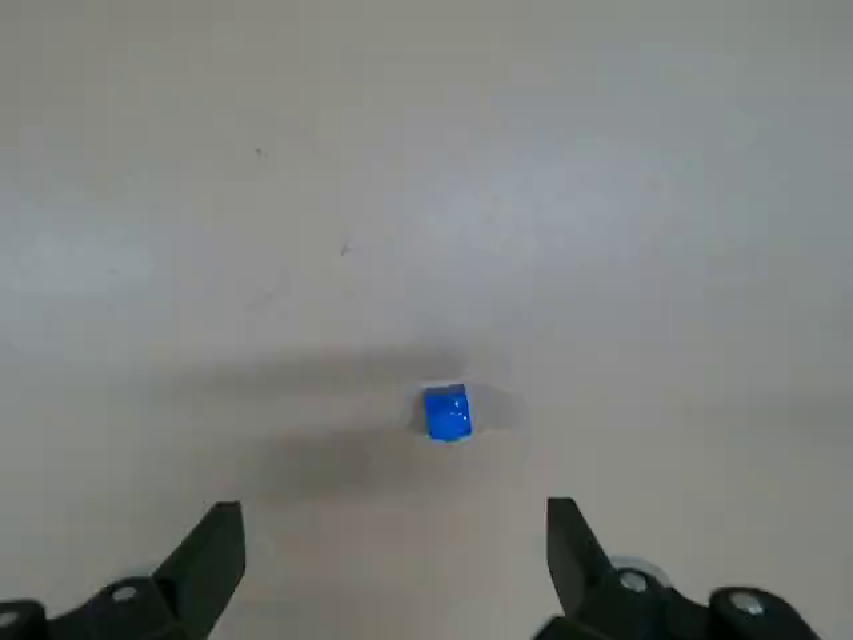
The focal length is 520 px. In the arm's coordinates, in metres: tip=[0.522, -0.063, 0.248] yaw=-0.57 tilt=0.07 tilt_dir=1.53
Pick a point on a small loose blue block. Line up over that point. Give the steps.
Small loose blue block: at (448, 414)
Where the gripper would land: (430, 376)
Offset right in the picture: about 0.014 m
Offset up in the picture: about -0.020 m
Picture right, in the arm's axes = (cos(yaw), sin(yaw)) = (cos(-0.57), sin(-0.57)) = (0.842, -0.540)
Picture up, in the arm's axes = (-sin(yaw), cos(yaw)) = (0.540, 0.842)
Move = offset right * picture right + offset up * picture up = 0.014 * (0.842, -0.540) + (-0.020) * (0.540, 0.842) = (0.001, -0.024) m
Target = tip + move = (0.522, -0.063) + (0.001, -0.024) = (0.523, -0.087) m
Distance to move = sqrt(0.001^2 + (-0.024)^2) = 0.024 m
Lined up already (within 0.02 m)? 0.024 >= 0.02, so no
